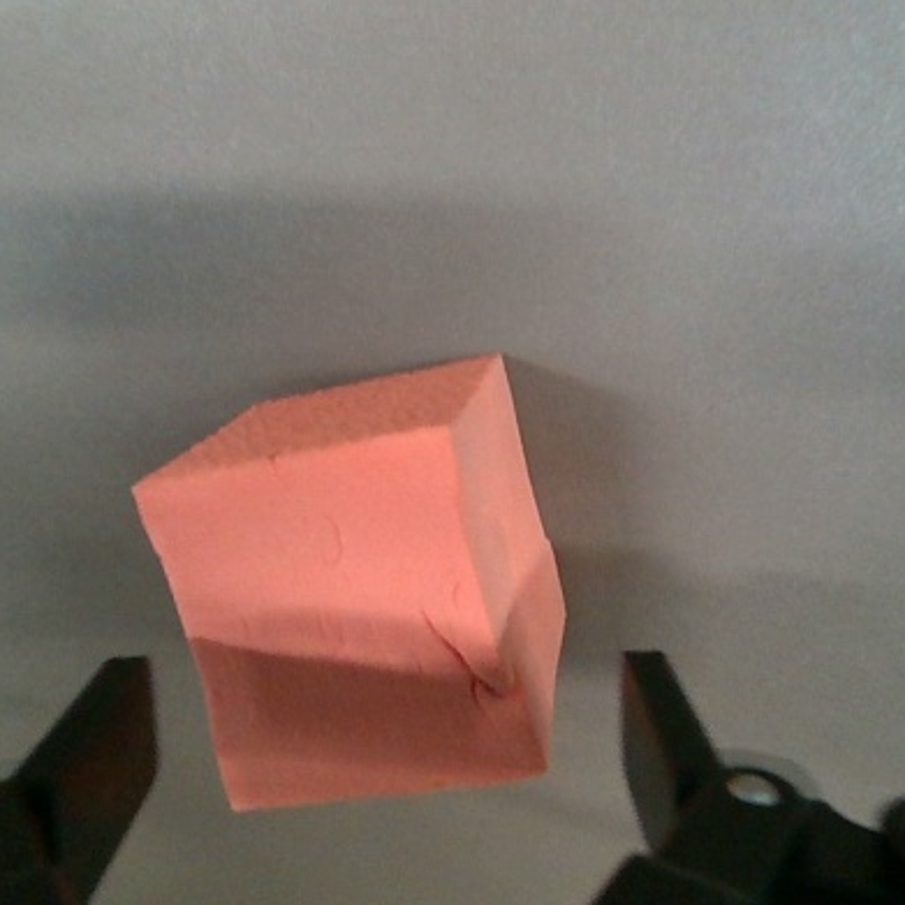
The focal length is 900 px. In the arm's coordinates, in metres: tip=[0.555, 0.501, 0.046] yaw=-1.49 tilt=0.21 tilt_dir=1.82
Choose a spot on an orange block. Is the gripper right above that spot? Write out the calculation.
Orange block: at (362, 584)
Going straight down, the gripper lands at: (389, 679)
Gap right in the picture ≈ 0.001 m
Gap up in the picture ≈ 0.024 m
Picture right, in the arm's axes = (cos(yaw), sin(yaw)) = (cos(-1.49), sin(-1.49)) = (0.081, -0.997)
Picture up, in the arm's axes = (-sin(yaw), cos(yaw)) = (0.997, 0.081)
Move = gap right × picture right + gap up × picture up = 0.001 × (0.081, -0.997) + 0.024 × (0.997, 0.081) = (0.024, 0.001) m
Target = tip + move = (0.555, 0.501) + (0.024, 0.001) = (0.579, 0.502) m
Distance to move = √(0.024² + 0.001²) = 0.024 m
Lined up (within 0.02 m)? 0.024 ≥ 0.02, so no
